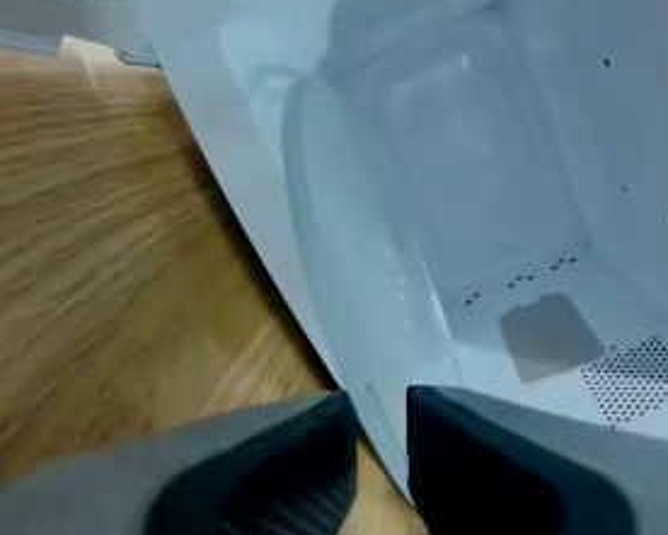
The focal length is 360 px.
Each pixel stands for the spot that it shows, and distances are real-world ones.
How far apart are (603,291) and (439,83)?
0.256 meters

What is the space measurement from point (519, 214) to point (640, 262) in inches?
5.55

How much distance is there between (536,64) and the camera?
0.269 meters

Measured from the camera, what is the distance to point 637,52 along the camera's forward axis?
0.124 m

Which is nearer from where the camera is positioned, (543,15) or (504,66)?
(543,15)

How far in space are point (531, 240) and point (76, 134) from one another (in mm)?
398

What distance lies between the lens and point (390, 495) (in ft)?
0.718

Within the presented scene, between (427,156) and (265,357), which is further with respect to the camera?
(427,156)

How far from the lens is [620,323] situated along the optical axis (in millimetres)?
237

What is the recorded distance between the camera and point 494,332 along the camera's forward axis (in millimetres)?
319

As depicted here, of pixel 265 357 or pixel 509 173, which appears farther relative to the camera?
pixel 509 173

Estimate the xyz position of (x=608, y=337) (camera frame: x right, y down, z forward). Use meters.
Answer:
(0.206, 0.060, 0.234)

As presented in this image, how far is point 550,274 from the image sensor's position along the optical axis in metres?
0.341

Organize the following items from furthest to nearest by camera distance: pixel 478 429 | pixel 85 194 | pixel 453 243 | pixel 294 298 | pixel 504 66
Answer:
1. pixel 453 243
2. pixel 504 66
3. pixel 294 298
4. pixel 85 194
5. pixel 478 429

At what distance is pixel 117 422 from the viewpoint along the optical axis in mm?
97

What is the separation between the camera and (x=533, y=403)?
0.760 feet

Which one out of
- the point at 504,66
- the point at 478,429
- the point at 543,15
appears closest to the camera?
the point at 478,429

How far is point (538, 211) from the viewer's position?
350mm

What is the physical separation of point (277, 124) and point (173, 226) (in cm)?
6.0

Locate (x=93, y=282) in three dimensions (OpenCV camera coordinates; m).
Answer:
(-0.074, 0.006, 0.105)

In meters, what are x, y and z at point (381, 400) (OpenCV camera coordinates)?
(0.022, 0.067, 0.179)

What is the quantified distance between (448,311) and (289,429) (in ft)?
1.100

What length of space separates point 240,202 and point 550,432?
0.129 metres
